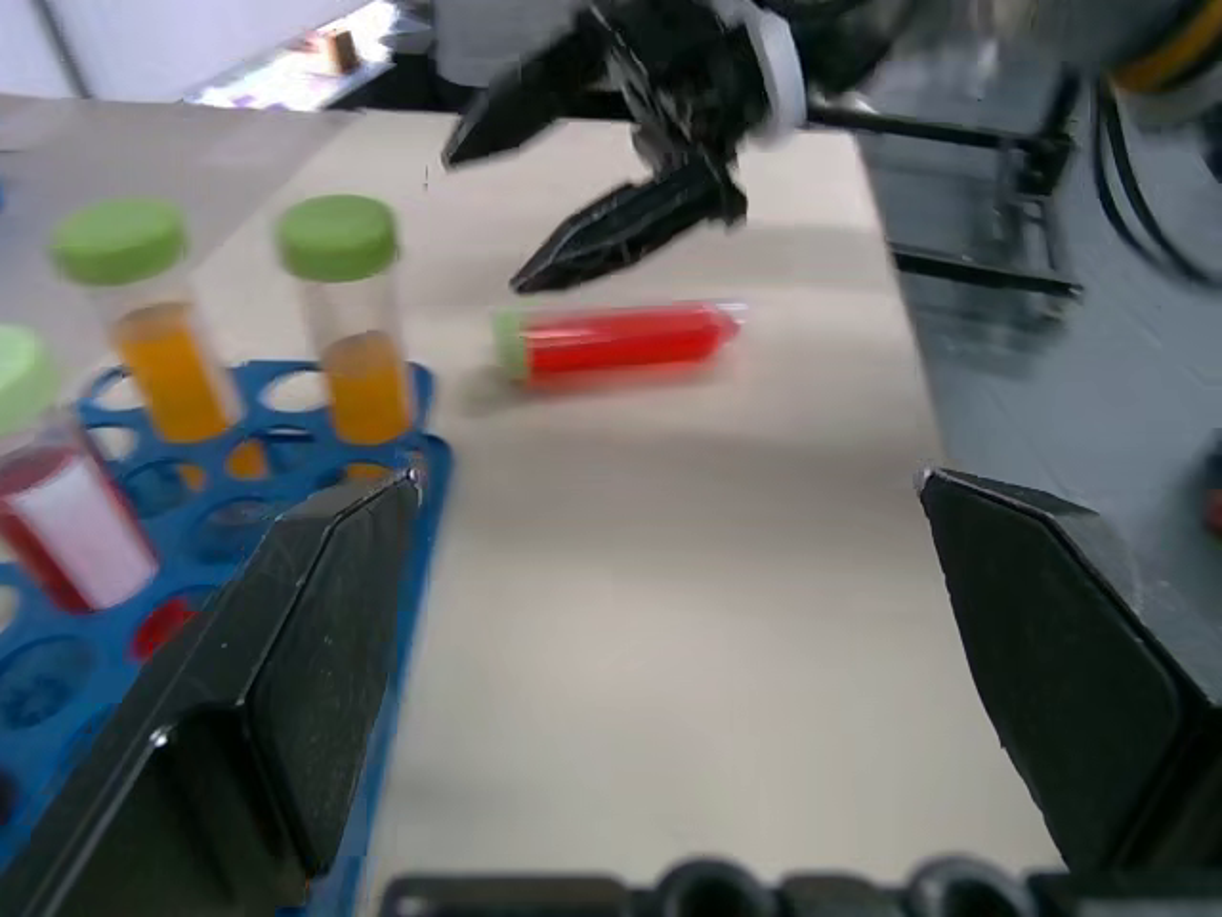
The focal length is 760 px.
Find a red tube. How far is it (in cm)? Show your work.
Position in the image: (545, 344)
Edge pixels: (500, 350), (735, 334)
Size in pixels = sqrt((735 - 500)**2 + (350 - 334)**2) = 236 px
Actual size ~ 10.8 cm
Distance from the camera = focal length * actual size / size in pixels = 760 * 10.8 / 236 = 34.8 cm
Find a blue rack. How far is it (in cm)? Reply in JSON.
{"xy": [69, 667], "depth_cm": 19.5}
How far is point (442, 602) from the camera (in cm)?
26.4
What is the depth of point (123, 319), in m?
0.223
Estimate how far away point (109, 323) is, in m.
0.225
